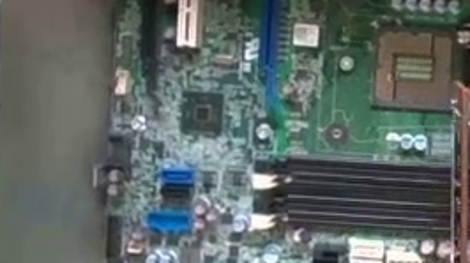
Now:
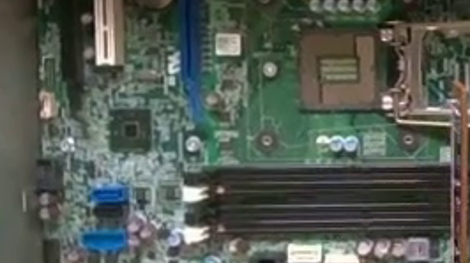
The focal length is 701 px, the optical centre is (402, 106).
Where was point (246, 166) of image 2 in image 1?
[315, 157]
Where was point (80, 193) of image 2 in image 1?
[147, 172]
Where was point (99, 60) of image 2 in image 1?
[180, 41]
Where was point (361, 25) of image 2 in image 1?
[440, 26]
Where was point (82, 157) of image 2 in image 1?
[151, 137]
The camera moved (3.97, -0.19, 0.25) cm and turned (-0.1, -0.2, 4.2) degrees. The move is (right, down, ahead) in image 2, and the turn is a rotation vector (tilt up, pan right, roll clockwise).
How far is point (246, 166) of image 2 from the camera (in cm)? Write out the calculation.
Match in image 1: (315, 157)
Lens distortion: small
Without the rotation = (315, 157) rotated by (0.1, 0.2, -4.2) degrees = (321, 162)
Parallax in x = 321 - 246 = 75 px
Pixels from centre = 321 - 402 = -81 px
Depth = (focal length * move right - pixels from centre * move ahead) / parallax = (701 * 3.97 - (-81) * 0.25) / 75 = (2782.97 - (-20.25)) / 75 = 2803.22 / 75 = 37.4 cm
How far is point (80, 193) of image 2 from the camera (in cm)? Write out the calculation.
Match in image 1: (147, 172)
Lens distortion: small
Without the rotation = (147, 172) rotated by (0.1, 0.2, -4.2) degrees = (155, 189)
Parallax in x = 155 - 80 = 75 px
Pixels from centre = 155 - 402 = -247 px
Depth = (focal length * move right - pixels from centre * move ahead) / parallax = (701 * 3.97 - (-247) * 0.25) / 75 = (2782.97 - (-61.75)) / 75 = 2844.72 / 75 = 37.9 cm
